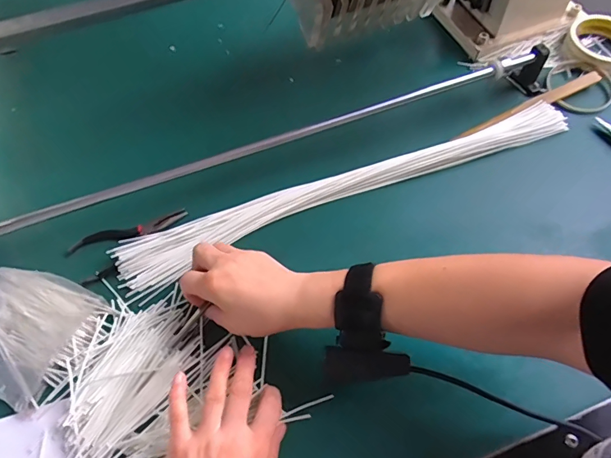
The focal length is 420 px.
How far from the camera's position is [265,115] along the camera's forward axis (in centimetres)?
70.6

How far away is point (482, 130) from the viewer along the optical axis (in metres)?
0.511

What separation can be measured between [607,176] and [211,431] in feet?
1.679

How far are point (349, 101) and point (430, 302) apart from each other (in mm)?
438

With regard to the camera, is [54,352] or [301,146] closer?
[54,352]

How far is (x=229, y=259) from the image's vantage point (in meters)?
0.368

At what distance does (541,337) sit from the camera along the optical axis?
278 mm

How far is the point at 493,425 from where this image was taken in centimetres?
35.7

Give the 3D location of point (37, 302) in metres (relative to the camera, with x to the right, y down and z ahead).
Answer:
(-0.273, 0.075, 0.428)

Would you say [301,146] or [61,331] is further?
[301,146]

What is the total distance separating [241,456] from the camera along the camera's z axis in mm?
309

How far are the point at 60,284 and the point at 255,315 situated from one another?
0.235 metres

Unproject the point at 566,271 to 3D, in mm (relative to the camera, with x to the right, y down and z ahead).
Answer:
(172, 28, 271)

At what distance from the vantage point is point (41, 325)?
0.417 metres

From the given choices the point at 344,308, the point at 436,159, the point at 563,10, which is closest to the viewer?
the point at 344,308

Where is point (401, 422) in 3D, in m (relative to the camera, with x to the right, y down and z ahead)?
(0.085, 0.171, 0.365)

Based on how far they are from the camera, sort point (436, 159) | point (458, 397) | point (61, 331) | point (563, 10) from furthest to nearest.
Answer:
1. point (563, 10)
2. point (436, 159)
3. point (61, 331)
4. point (458, 397)

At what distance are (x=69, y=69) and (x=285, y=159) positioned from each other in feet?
1.286

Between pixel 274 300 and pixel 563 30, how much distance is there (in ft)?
1.935

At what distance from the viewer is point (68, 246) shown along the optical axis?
0.465 m

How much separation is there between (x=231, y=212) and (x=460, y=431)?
0.311 metres

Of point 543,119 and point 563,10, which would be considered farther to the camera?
point 563,10

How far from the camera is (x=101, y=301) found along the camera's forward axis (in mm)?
425
